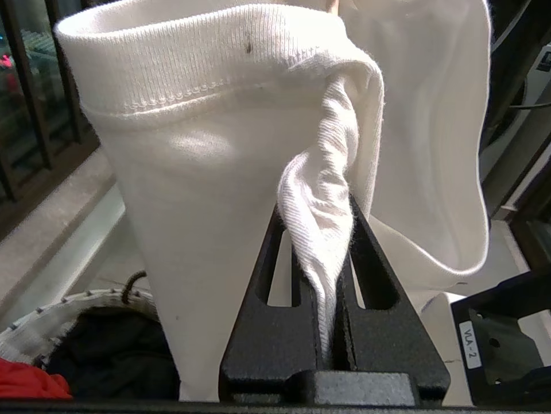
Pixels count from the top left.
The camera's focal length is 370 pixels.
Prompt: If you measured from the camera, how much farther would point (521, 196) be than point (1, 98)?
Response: Approx. 96.0 cm.

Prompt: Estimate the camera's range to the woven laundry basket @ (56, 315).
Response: Approx. 66.3 cm.

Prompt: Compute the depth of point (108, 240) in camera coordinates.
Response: Approx. 118.8 cm.

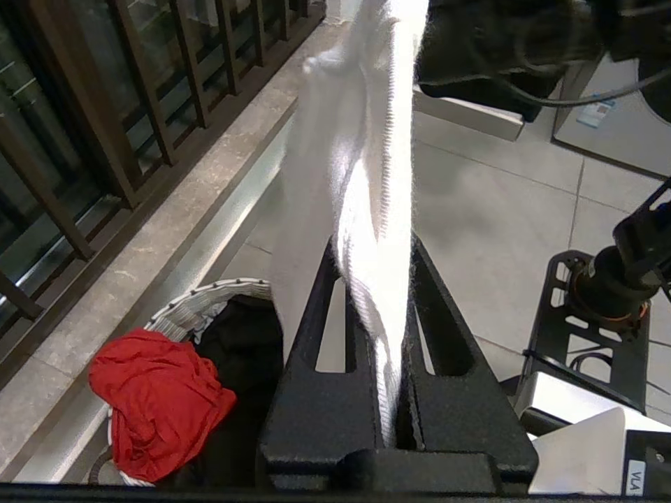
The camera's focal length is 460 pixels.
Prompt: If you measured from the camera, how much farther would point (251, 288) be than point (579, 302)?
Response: Approx. 12.8 cm.

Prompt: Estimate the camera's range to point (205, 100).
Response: Approx. 102.5 cm.

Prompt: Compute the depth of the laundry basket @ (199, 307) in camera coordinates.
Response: Approx. 81.6 cm.

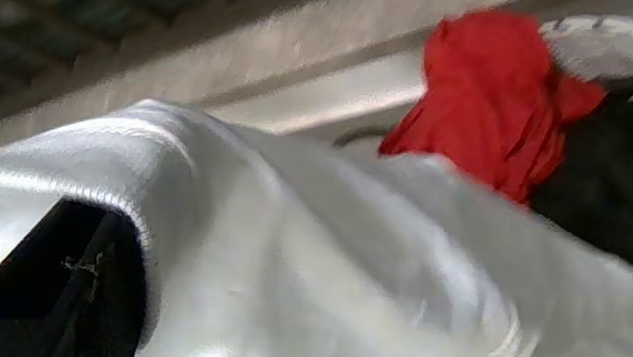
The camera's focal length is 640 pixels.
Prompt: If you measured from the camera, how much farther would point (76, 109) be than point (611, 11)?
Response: Approx. 54.2 cm.

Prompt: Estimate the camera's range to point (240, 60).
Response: Approx. 99.1 cm.

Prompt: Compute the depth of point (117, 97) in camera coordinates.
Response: Approx. 118.0 cm.

